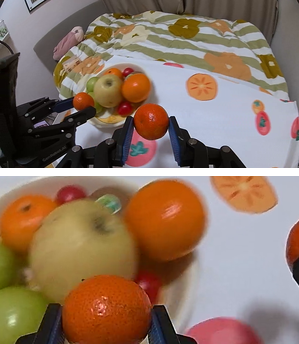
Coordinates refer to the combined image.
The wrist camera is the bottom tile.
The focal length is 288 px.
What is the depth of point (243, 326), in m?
0.21
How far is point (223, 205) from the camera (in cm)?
28.6
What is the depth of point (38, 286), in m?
0.18
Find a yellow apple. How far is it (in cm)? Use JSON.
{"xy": [83, 245], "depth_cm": 16.0}
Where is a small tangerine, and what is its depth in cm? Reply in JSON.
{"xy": [106, 317], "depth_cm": 10.2}
